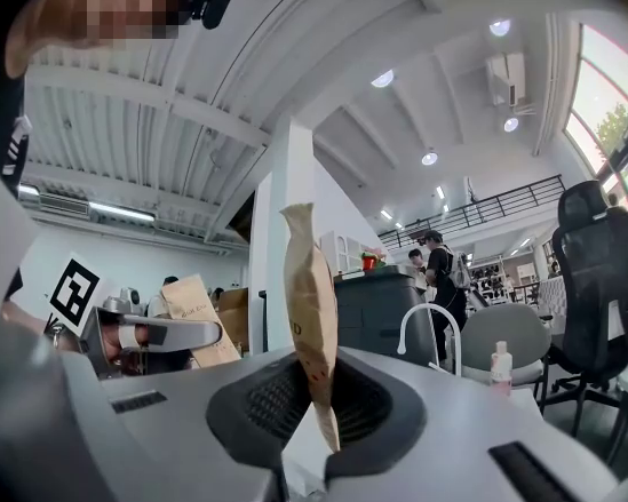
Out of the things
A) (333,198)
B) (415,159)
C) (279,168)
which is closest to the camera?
(279,168)

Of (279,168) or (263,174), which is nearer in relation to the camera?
(279,168)

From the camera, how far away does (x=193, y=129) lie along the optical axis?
1505 millimetres

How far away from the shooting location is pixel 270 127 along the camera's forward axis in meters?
1.648

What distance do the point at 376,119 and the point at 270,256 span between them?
17.694ft

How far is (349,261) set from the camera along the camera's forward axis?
96.29 inches

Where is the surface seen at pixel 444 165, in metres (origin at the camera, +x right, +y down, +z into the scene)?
(4.261, -2.917, 4.552)

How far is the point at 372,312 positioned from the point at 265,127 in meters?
2.027

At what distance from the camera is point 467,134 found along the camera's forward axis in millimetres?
3623

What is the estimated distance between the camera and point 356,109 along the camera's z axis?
393.5 centimetres

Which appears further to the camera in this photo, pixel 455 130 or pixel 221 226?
pixel 455 130

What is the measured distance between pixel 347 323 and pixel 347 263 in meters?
1.548

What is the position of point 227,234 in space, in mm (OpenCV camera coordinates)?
(-1882, -357, 3558)

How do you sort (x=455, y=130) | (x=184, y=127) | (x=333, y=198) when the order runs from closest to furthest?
(x=184, y=127) → (x=333, y=198) → (x=455, y=130)

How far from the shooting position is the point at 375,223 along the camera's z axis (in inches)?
271.08

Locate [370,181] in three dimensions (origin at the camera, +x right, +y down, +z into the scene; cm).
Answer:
(223.0, -284.2, 653.2)

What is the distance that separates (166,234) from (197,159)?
2537mm

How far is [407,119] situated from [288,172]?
5273mm

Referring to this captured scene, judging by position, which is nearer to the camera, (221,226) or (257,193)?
(257,193)

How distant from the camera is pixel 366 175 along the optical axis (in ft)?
20.721

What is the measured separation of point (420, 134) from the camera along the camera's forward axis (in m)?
4.192

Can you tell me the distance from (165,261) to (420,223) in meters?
7.785

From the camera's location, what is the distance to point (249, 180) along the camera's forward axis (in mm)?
2072
